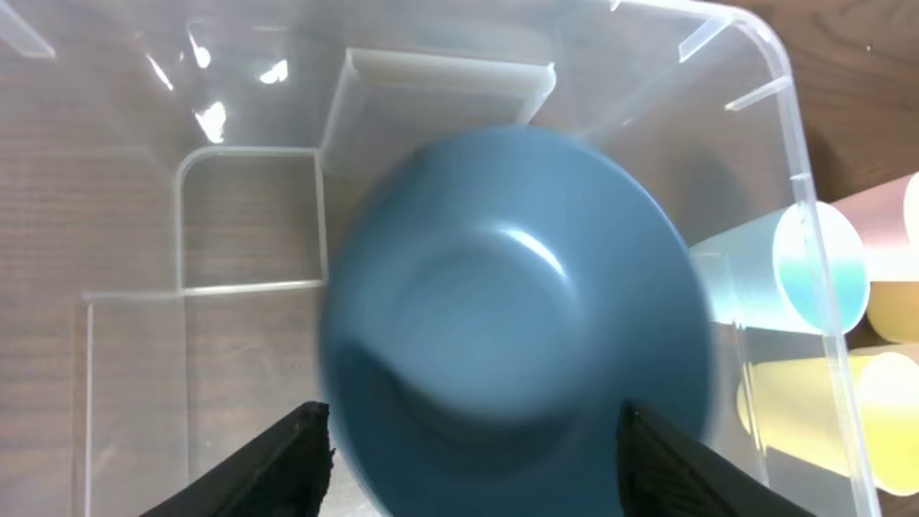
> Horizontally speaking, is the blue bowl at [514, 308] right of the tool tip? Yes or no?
Yes.
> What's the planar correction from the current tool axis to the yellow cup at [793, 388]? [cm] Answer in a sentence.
It's 20.7 cm to the right and 12.7 cm down in the gripper's frame.
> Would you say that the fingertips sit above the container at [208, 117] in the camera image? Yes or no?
No.
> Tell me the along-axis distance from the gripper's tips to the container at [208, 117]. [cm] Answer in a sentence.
Ignoring sideways offset, the container at [208, 117] is ahead of the fingertips along the gripper's axis by 14.1 cm.
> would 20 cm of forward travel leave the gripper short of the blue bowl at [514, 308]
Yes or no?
No.
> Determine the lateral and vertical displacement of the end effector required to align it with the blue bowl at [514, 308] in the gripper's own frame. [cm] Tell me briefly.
Go 2.9 cm to the right and 6.3 cm down.
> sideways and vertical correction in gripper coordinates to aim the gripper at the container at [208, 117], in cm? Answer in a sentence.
The gripper should go 11.2 cm to the left and 3.8 cm up.
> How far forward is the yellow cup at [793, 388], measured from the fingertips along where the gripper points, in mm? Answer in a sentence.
In the pointing direction, the distance still to close between the jaws and the yellow cup at [793, 388] is 153 mm.
